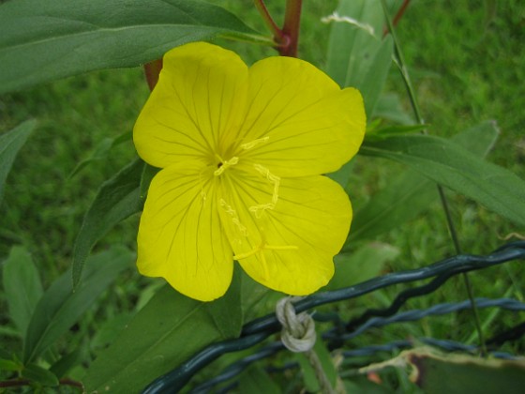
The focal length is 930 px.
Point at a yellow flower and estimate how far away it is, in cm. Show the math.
Position in the image: (244, 172)
Edge pixels: (219, 295), (255, 63)
Size in the image = sqrt((255 - 219)^2 + (295 - 63)^2) = 235 px
Actual size: about 5.1 cm
Distance from the camera = focal length * actual size / size in the image = 930 * 5.1 / 235 = 20.2 cm
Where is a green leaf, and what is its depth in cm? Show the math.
Position in the image: (412, 191)
Edge pixels: (343, 248), (495, 126)
Size in the image = sqrt((495 - 343)^2 + (248 - 126)^2) = 195 px
Actual size: about 5.7 cm
Distance from the camera = focal length * actual size / size in the image = 930 * 5.7 / 195 = 27.2 cm
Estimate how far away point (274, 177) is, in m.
0.206
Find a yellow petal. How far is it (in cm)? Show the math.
Position in the image: (185, 234)
Edge pixels: (171, 166), (199, 299)
Size in the image = sqrt((199 - 171)^2 + (299 - 166)^2) = 136 px
Actual size: about 2.9 cm
Distance from the camera = focal length * actual size / size in the image = 930 * 2.9 / 136 = 19.8 cm
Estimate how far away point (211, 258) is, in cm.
20.2
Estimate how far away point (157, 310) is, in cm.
21.5
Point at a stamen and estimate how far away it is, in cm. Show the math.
Position in the image: (274, 194)
Edge pixels: (260, 217), (269, 170)
Size in the image = sqrt((269 - 260)^2 + (217 - 170)^2) = 48 px
Actual size: about 1.1 cm
Distance from the camera = focal length * actual size / size in the image = 930 * 1.1 / 48 = 21.3 cm
